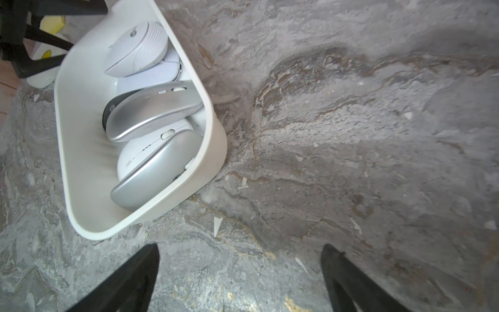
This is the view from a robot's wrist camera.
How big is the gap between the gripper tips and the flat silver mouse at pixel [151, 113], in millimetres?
140 millimetres.

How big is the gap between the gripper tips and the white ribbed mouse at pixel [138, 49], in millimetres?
221 millimetres.

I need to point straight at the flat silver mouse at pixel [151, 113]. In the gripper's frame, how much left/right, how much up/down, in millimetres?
Left 85 millimetres; up 45 millimetres.

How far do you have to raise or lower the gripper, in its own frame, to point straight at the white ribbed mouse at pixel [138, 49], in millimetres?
Up 98 millimetres.

